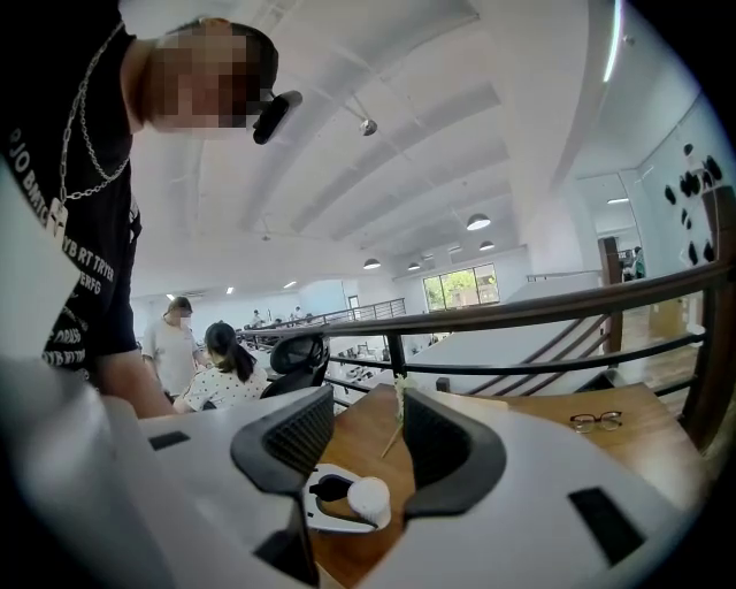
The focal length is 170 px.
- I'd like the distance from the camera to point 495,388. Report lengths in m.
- about 1.567 metres
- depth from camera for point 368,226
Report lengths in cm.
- about 510.5 centimetres
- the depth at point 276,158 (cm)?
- about 214.3 centimetres
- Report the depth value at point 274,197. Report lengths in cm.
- about 296.1 centimetres
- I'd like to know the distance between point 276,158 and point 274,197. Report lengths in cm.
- about 94.2 centimetres
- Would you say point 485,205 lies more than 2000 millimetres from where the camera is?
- yes
